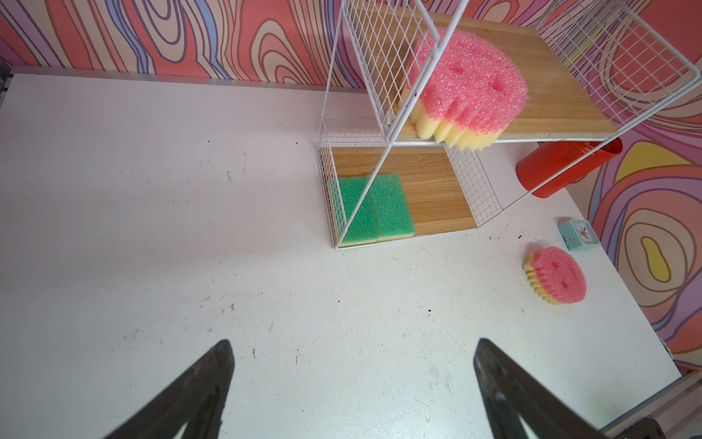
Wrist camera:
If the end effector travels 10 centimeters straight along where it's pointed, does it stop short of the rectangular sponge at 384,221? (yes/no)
yes
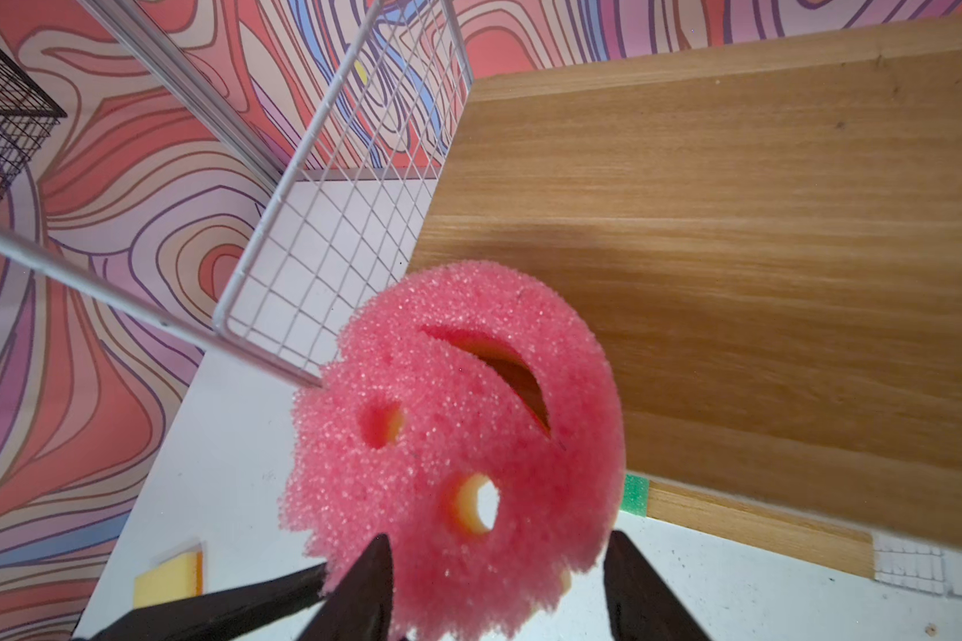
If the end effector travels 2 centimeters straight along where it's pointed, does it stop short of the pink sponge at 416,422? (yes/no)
yes
